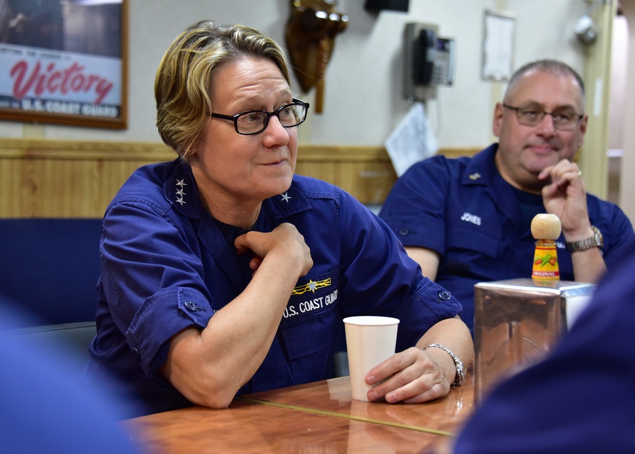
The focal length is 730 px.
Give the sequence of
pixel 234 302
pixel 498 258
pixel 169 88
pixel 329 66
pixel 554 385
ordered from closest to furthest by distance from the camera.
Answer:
pixel 554 385 < pixel 234 302 < pixel 169 88 < pixel 498 258 < pixel 329 66

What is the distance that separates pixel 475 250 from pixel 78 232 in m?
1.20

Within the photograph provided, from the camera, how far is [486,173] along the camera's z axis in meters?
2.44

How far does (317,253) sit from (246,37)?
474mm

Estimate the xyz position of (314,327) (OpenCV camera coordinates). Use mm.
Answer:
(-6, 206, 1492)

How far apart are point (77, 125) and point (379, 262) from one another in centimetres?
154

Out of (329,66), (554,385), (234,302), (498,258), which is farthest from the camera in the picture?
(329,66)

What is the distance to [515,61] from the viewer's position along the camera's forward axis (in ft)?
13.2

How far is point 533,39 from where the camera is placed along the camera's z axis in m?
4.13

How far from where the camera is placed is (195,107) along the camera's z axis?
1458 millimetres

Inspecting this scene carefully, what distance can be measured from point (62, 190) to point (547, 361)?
2.57m

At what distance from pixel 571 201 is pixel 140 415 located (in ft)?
5.10

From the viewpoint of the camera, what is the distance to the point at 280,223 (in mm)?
1549

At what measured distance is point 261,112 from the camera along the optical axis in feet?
4.83

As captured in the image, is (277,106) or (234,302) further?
(277,106)

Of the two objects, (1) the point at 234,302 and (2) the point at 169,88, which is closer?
(1) the point at 234,302

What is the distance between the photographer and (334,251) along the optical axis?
1.58 metres

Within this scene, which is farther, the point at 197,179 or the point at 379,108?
the point at 379,108

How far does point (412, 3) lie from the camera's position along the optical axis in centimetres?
361

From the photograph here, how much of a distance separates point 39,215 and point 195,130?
1414 millimetres

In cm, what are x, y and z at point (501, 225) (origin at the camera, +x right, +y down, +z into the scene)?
(60, -1, 236)

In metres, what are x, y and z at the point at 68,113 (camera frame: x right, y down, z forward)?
(-0.91, -0.41, 2.65)

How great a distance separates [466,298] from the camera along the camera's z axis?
222 centimetres
